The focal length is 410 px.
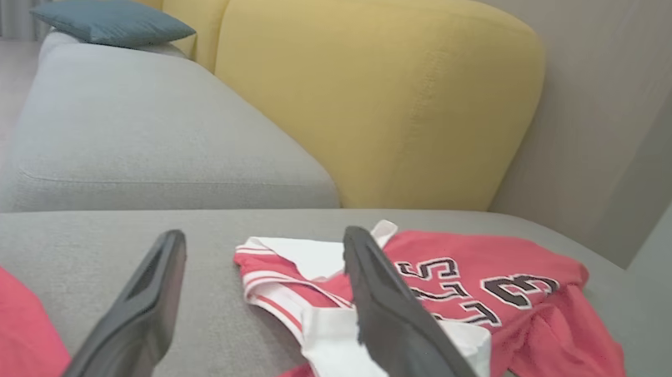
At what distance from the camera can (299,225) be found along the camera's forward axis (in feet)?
1.568

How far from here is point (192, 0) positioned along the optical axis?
6.023 feet

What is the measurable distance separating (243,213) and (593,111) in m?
0.661

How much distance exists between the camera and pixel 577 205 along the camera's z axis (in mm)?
809

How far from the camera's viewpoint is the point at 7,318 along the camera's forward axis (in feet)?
0.686

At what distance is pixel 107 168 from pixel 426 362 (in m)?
0.586

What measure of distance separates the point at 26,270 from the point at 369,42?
2.245 feet

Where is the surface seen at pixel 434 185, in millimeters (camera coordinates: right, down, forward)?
(176, -5, 787)

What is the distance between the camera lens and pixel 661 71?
0.715 m

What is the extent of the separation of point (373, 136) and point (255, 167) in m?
0.225

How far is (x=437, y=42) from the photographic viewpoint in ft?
2.281

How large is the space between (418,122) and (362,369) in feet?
1.811

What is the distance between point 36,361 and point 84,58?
1140mm

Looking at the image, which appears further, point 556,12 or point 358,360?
point 556,12

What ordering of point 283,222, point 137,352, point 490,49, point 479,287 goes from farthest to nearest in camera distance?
1. point 490,49
2. point 283,222
3. point 479,287
4. point 137,352

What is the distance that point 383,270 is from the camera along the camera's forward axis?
90mm

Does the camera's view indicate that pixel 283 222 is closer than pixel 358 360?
No

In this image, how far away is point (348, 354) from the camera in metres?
0.229

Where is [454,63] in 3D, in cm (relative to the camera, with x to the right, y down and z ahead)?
(18.5, -19.8, 69.6)

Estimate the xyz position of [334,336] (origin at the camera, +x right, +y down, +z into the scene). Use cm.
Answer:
(-0.1, 8.7, 23.7)

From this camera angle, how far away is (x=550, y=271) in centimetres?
42.9

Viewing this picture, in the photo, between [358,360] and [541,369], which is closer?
[358,360]

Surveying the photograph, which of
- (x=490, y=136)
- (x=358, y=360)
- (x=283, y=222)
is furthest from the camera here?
(x=490, y=136)
